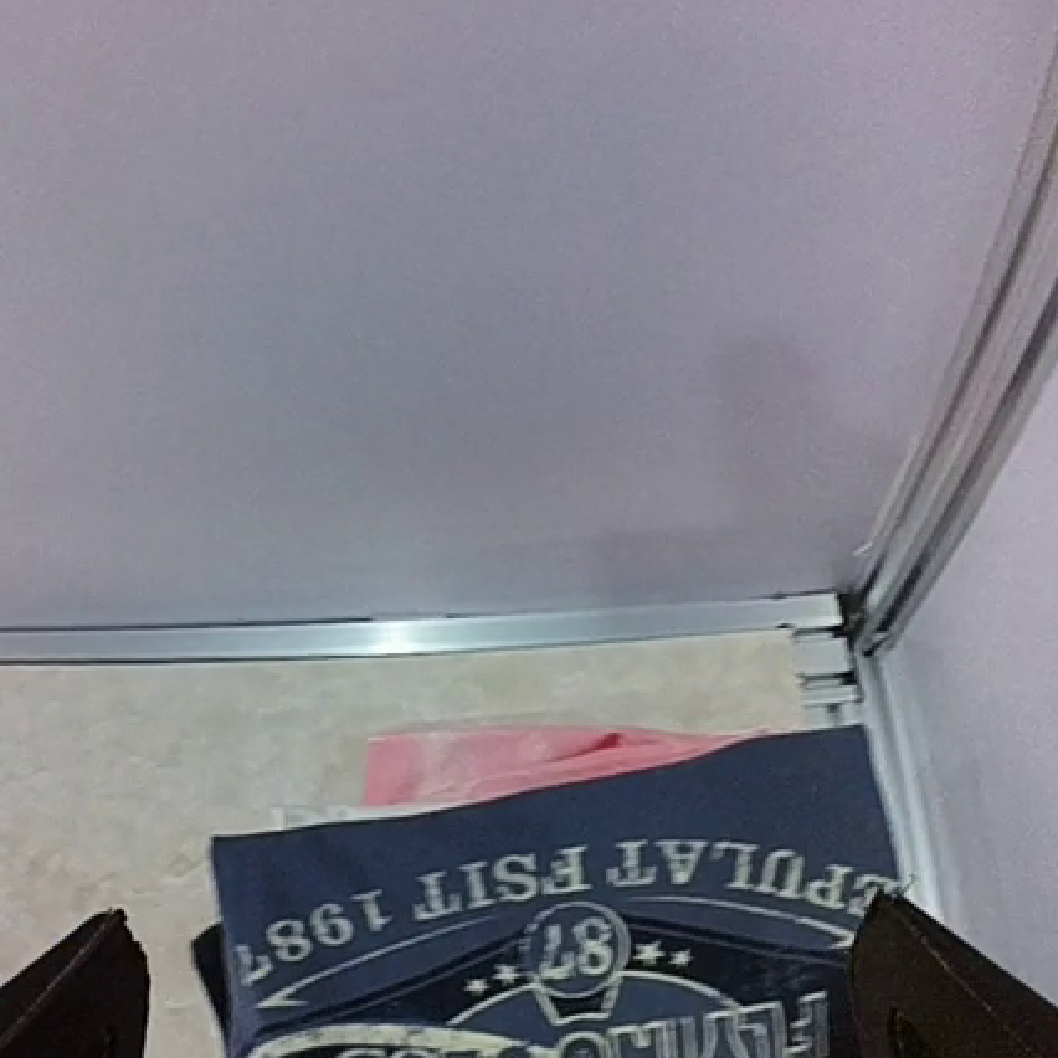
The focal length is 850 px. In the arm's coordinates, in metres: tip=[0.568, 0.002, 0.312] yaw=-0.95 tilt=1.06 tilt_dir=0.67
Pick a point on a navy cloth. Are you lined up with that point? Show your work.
Navy cloth: at (612, 952)
Where the gripper would land if it went straight down: (552, 1029)
Error right in the image ≈ 0.023 m
Error up in the image ≈ 0.027 m
Image right, in the arm's axes = (cos(yaw), sin(yaw)) = (cos(-0.95), sin(-0.95)) = (0.582, -0.813)
Image up, in the arm's axes = (-sin(yaw), cos(yaw)) = (0.813, 0.582)
Move = error right × image right + error up × image up = 0.023 × (0.582, -0.813) + 0.027 × (0.813, 0.582) = (0.035, -0.003) m
Target = tip + move = (0.568, 0.002) + (0.035, -0.003) = (0.603, -0.001) m
Distance to move = √(0.035² + (-0.003)²) = 0.035 m
Lined up (within 0.02 m)? 0.035 ≥ 0.02, so no
